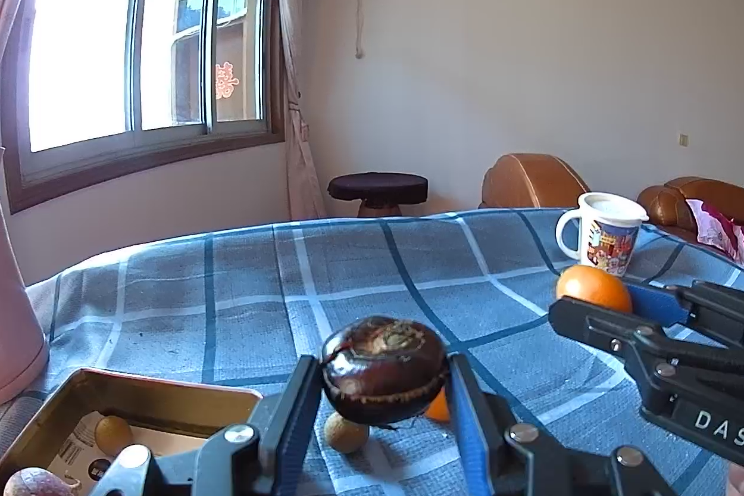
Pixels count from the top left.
Would denying that the orange at pixel [593, 289] is to the left of the small yellow fruit at pixel [113, 433] be a mistake?
Answer:
No
Rebuilding this photo as paper cutout layers, should the small brown fruit at pixel [346, 433] be placed in front of the dark brown round fruit at pixel [385, 371]?
Answer:
No
Does the orange at pixel [593, 289] come before or after the image centre in a right-to-left scan?
Answer:
Before
Suppose the picture is mirrored left-to-right. Is the dark brown round fruit at pixel [385, 371] then to the left or right of the small yellow fruit at pixel [113, 433]?
Answer:
Left
